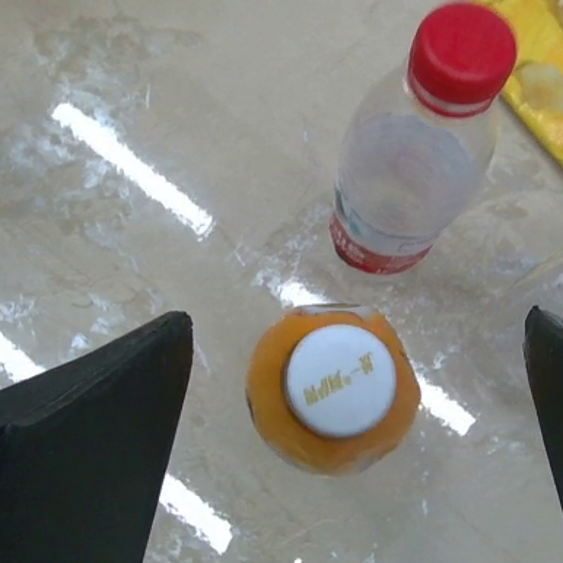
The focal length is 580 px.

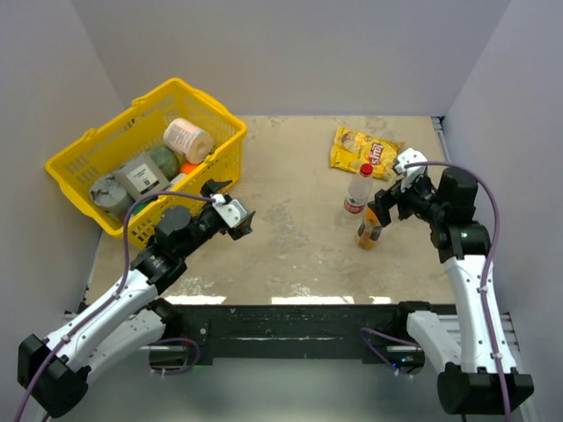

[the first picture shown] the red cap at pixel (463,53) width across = 30 millimetres
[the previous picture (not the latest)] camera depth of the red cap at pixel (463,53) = 170 millimetres
